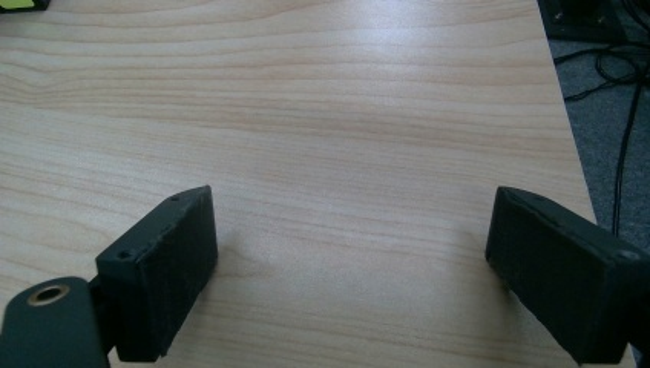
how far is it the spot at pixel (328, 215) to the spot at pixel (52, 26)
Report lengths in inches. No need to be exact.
6
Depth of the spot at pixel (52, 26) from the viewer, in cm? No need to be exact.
15
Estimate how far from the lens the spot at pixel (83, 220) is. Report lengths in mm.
106
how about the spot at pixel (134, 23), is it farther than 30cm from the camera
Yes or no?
No
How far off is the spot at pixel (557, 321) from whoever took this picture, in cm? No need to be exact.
7
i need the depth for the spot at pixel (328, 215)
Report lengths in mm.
106
